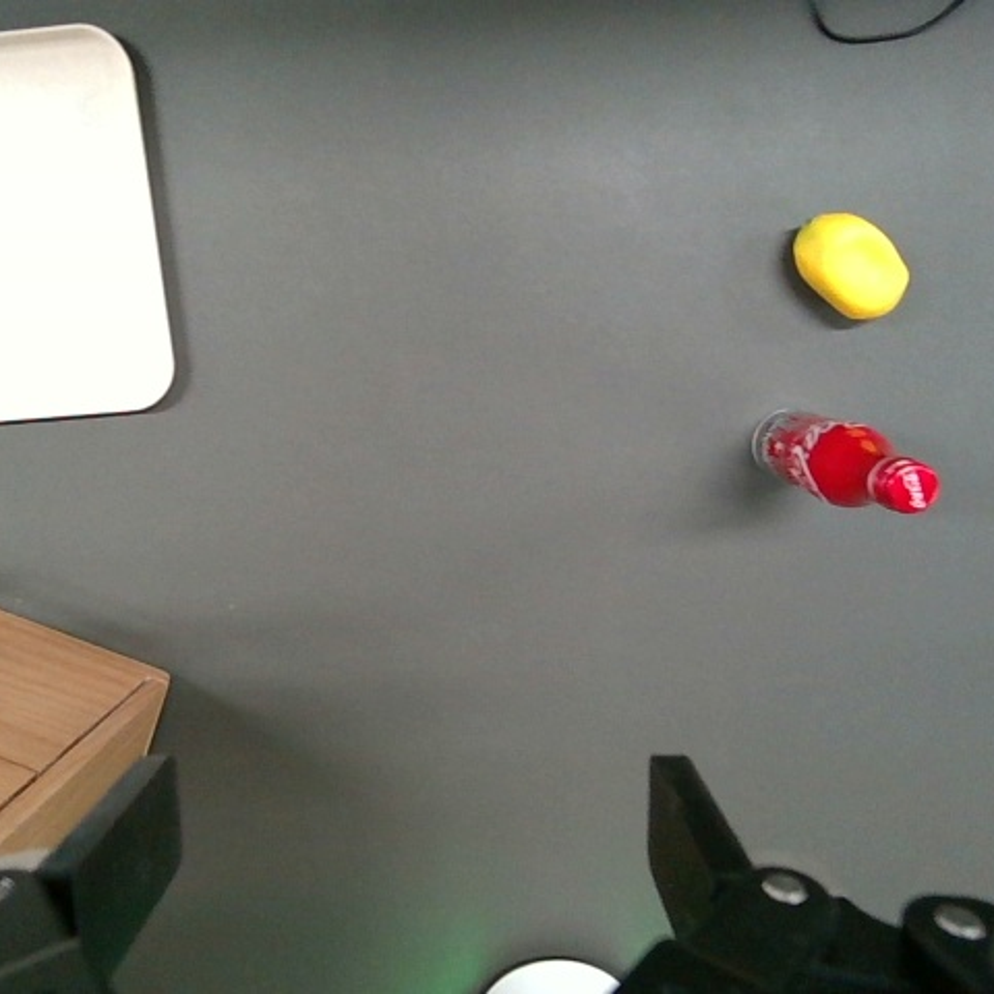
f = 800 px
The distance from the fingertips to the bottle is 39.2 cm.
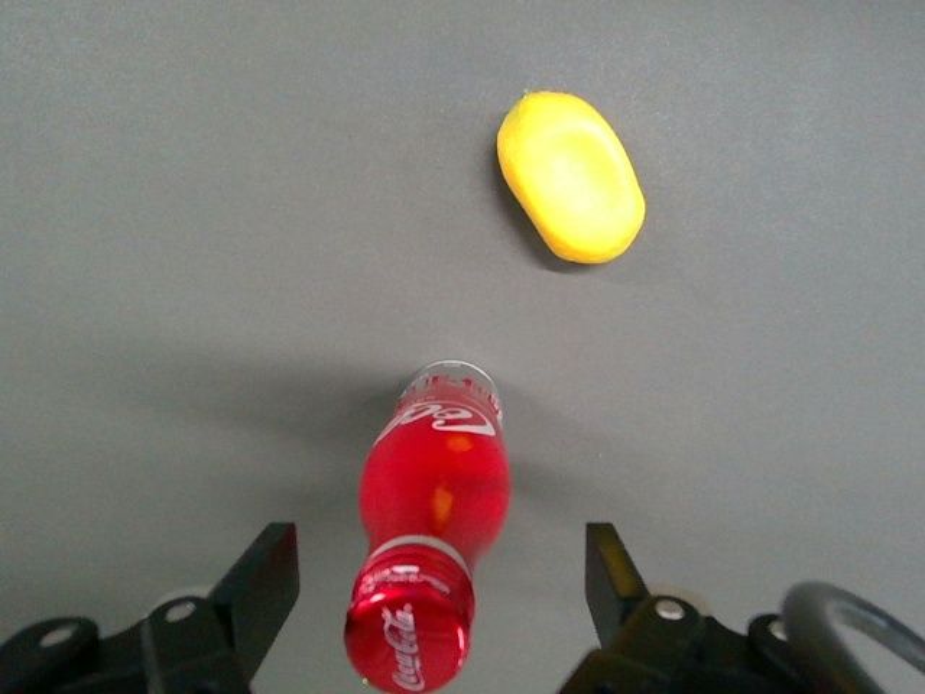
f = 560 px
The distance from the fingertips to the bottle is 2.0 cm.
